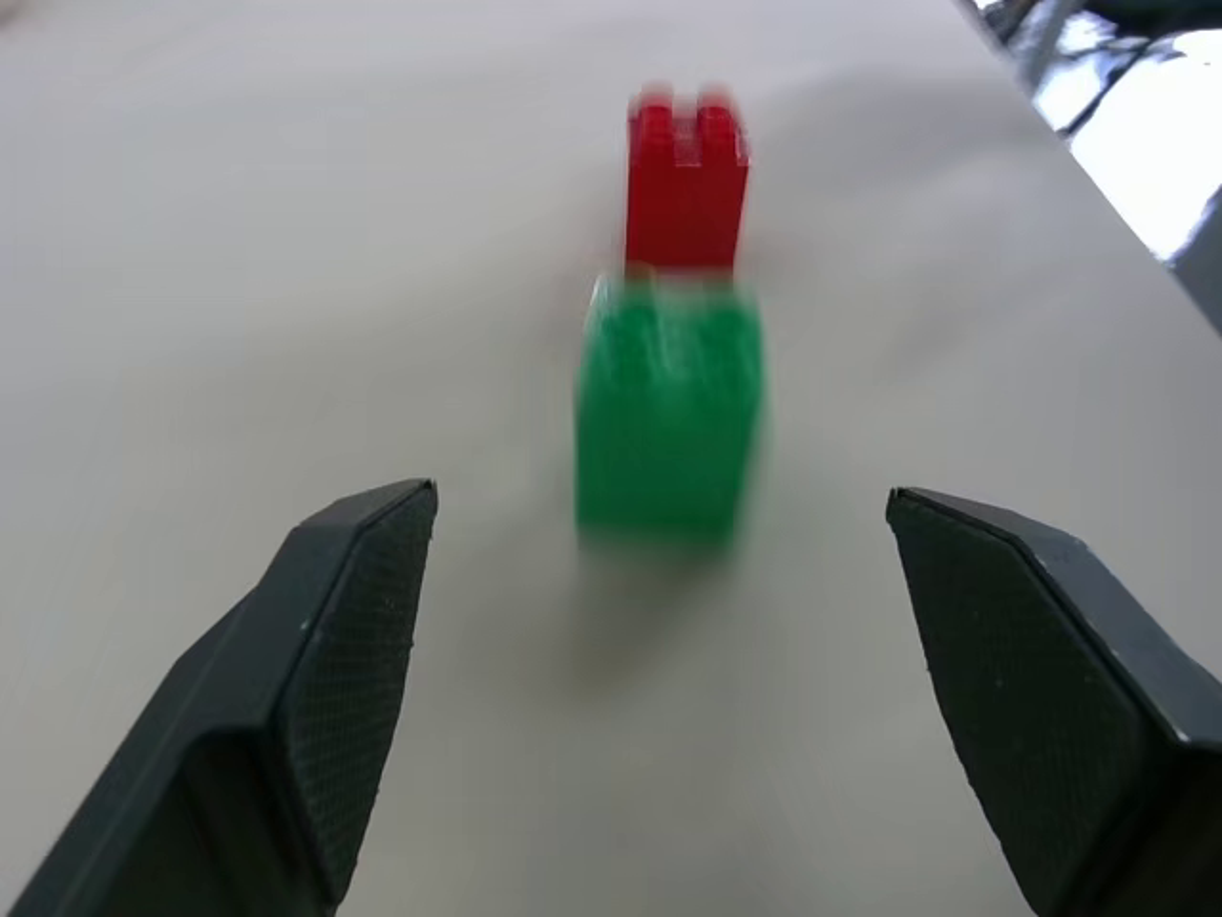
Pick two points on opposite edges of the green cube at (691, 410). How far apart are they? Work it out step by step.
Actual size ~ 3.3 cm
Edge pixels: (578, 405), (759, 413)
Size in the image = sqrt((759 - 578)**2 + (413 - 405)**2) = 181 px
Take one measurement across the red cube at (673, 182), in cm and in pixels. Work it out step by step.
Actual size ~ 3.3 cm
Edge pixels: (627, 181), (745, 185)
Size in the image = sqrt((745 - 627)**2 + (185 - 181)**2) = 118 px
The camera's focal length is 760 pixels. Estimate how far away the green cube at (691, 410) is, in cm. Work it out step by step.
Distance = focal length * actual size / size in the image = 760 * 3.3 / 181 = 13.9 cm
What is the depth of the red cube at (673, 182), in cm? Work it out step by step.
Distance = focal length * actual size / size in the image = 760 * 3.3 / 118 = 21.3 cm
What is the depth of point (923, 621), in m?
0.095
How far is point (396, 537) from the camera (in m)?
0.084
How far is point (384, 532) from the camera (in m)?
0.081
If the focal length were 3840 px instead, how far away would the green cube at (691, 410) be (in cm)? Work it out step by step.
Distance = focal length * actual size / size in the image = 3840 * 3.3 / 181 = 70.0 cm
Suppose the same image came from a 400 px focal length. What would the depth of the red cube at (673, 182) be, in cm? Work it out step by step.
Distance = focal length * actual size / size in the image = 400 * 3.3 / 118 = 11.2 cm
